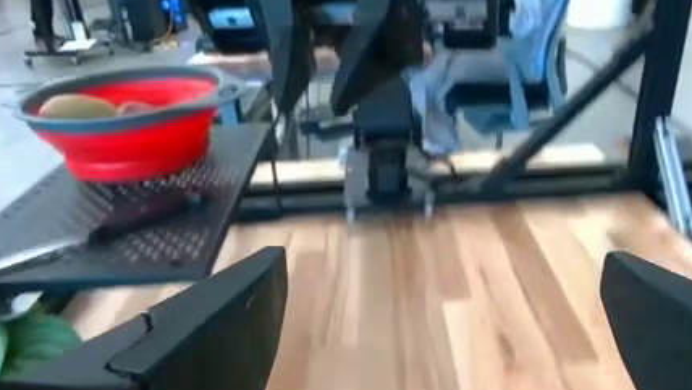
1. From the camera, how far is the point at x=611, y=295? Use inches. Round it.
Close to 4 inches.
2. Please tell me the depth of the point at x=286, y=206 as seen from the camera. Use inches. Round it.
29 inches or so.
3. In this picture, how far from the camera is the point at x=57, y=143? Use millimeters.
Approximately 507 millimeters.
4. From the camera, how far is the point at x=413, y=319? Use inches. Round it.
About 21 inches.
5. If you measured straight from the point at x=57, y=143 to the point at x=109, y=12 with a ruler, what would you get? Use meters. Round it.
Looks like 6.30 meters.
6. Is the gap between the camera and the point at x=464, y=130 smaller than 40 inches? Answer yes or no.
no
